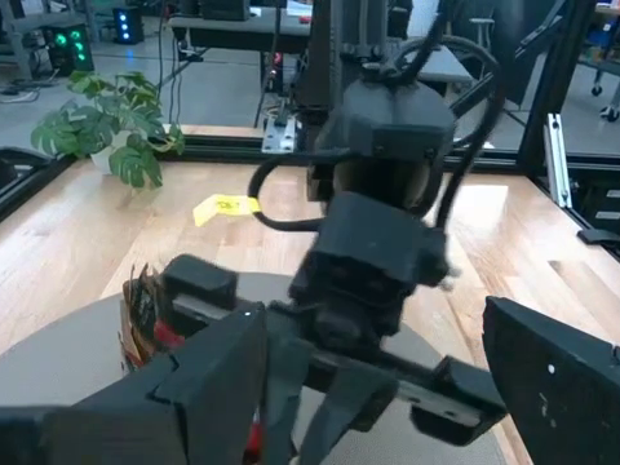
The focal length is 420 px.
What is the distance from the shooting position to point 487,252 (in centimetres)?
48.2

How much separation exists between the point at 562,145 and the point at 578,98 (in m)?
4.572

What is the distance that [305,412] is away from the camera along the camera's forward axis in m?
0.295

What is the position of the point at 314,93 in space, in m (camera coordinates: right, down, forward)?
(0.008, -0.210, 0.636)

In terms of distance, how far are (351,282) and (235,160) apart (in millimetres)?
504

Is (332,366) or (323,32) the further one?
(323,32)

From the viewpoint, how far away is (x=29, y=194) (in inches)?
21.53

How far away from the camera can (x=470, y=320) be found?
380 millimetres

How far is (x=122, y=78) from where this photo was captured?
59.8cm

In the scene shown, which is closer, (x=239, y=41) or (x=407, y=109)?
(x=407, y=109)

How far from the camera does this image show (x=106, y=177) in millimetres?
607

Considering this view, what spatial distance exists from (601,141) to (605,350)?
3913mm

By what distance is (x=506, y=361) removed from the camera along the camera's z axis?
3.53 inches

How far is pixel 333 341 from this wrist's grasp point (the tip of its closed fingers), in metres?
0.103

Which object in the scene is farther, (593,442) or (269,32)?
(269,32)

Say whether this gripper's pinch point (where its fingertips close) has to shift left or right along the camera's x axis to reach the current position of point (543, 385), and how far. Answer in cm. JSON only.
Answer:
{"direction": "right", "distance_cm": 2.9}

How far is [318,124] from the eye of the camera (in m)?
0.669

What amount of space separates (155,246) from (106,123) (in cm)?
19.4

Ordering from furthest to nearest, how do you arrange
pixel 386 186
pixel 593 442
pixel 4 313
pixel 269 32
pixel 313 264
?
pixel 269 32 → pixel 4 313 → pixel 386 186 → pixel 313 264 → pixel 593 442

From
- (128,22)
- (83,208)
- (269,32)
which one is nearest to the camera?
(83,208)

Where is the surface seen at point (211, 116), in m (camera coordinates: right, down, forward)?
(-0.700, -0.824, 3.033)

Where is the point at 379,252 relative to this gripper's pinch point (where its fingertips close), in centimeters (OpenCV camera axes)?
(1.4, -1.1, 7.2)

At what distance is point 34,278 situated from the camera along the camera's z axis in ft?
1.355

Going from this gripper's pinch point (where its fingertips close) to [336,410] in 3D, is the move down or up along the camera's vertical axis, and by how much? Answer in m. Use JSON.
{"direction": "down", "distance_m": 0.061}

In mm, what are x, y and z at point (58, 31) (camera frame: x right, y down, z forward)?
(-2448, -1961, 4211)

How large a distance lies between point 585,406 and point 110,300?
1.295ft

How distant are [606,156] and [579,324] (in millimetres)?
495
